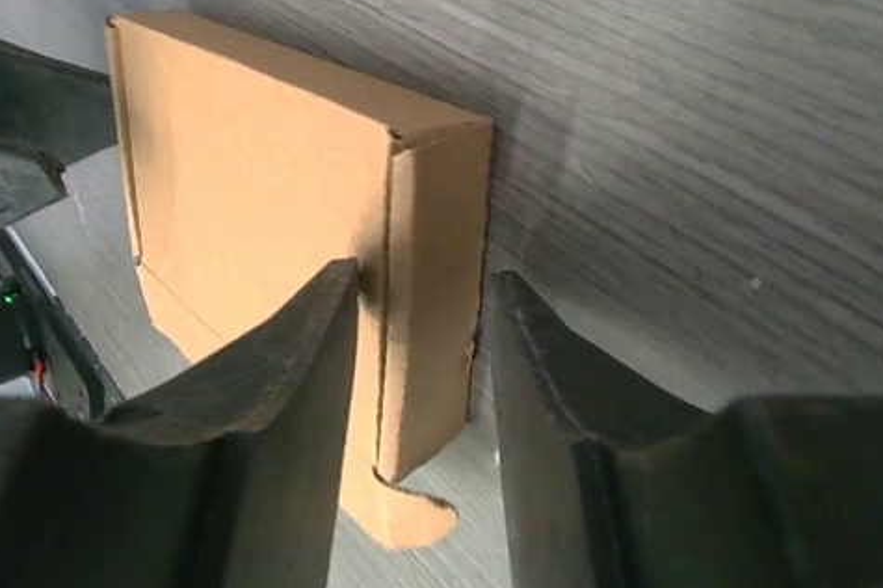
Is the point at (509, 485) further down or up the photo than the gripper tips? In the photo, the point at (509, 485) appears further down.
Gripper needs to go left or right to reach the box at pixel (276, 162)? The box at pixel (276, 162)? left.
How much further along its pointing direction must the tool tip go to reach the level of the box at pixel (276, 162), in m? It's 0.027 m.
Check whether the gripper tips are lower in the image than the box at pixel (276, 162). Yes.
